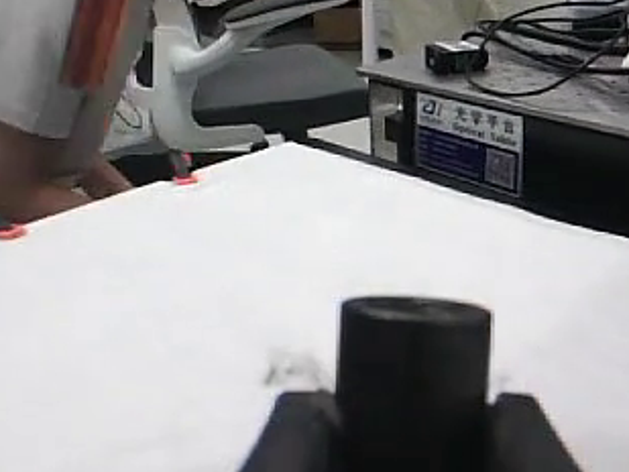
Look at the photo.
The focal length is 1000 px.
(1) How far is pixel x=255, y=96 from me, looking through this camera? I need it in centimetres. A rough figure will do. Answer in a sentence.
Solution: As far as I can tell, pixel x=255, y=96 is 210 centimeters from the camera.
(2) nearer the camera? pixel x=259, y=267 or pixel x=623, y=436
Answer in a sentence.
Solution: In the depth comparison of pixel x=259, y=267 and pixel x=623, y=436, the closer one is pixel x=623, y=436.
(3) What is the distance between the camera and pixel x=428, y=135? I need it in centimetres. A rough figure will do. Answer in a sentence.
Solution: In this image, the depth of pixel x=428, y=135 is roughly 86 centimeters.
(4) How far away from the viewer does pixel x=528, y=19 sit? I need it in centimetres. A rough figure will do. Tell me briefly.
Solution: Along the camera's viewing axis, pixel x=528, y=19 is 95 centimeters out.
